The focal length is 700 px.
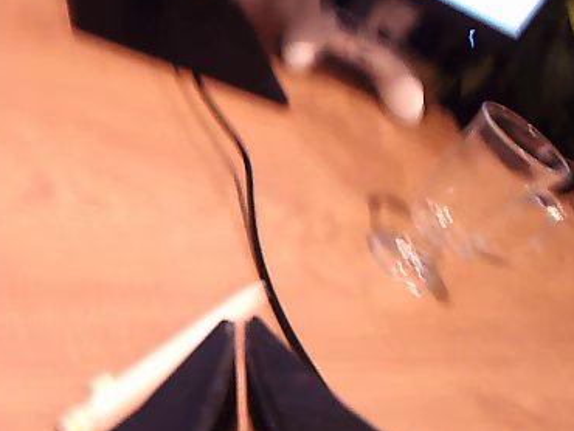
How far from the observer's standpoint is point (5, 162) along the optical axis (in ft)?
1.067

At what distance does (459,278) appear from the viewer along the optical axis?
52.1 centimetres

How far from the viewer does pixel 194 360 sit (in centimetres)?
11.2

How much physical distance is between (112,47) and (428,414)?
30.7 centimetres

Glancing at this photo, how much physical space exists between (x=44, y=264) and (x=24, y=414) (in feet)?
0.241

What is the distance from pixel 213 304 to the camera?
0.341 metres

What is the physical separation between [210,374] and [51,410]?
16.5cm

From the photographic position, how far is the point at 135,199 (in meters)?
0.364

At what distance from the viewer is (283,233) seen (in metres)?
0.425

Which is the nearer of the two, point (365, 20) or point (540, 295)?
point (540, 295)

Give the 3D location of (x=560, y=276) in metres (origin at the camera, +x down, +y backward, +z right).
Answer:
(0.053, -0.637, 0.235)

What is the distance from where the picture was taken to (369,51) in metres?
0.664

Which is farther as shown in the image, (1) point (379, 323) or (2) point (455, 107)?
(2) point (455, 107)

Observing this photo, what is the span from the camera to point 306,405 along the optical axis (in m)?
0.098

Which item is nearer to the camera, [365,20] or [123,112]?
[123,112]

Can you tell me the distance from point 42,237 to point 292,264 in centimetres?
15.2

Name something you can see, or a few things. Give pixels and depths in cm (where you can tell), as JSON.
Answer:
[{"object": "cup", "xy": [483, 194], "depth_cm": 45.3}, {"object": "pen", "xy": [159, 368]}]

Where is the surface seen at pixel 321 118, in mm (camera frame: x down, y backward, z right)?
(-82, -591, 29)
